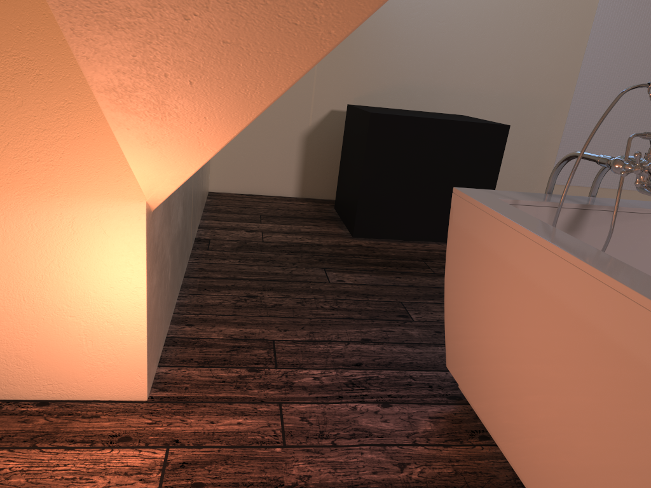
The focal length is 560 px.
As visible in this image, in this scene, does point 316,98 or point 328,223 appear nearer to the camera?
point 328,223

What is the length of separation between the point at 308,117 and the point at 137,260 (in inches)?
122

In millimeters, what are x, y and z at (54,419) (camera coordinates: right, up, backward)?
(-739, -416, -1536)

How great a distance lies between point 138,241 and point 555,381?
3.44ft

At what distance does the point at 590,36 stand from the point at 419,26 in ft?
4.50

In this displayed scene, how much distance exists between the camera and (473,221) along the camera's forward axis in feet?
5.27

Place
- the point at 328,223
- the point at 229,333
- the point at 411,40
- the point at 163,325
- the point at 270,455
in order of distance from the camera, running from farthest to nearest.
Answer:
the point at 411,40
the point at 328,223
the point at 229,333
the point at 163,325
the point at 270,455

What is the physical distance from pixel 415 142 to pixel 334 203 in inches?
47.3

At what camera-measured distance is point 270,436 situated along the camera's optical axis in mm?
1559

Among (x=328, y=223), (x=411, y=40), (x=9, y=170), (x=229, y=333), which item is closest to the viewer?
(x=9, y=170)

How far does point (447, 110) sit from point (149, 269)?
3.49 m

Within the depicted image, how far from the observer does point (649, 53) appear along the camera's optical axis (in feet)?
14.8

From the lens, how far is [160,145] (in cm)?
105

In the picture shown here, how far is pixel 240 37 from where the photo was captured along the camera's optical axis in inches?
27.7

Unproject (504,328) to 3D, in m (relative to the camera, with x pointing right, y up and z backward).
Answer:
(0.45, -0.16, -1.40)

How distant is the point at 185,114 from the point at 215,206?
3.11 m

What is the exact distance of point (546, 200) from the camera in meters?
1.70

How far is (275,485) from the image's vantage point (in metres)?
1.39

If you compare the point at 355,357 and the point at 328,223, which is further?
the point at 328,223

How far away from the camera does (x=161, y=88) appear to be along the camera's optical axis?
833 mm

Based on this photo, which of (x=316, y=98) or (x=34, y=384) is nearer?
(x=34, y=384)

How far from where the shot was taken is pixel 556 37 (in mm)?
4369

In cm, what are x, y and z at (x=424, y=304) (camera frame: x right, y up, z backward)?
(46, -17, -259)
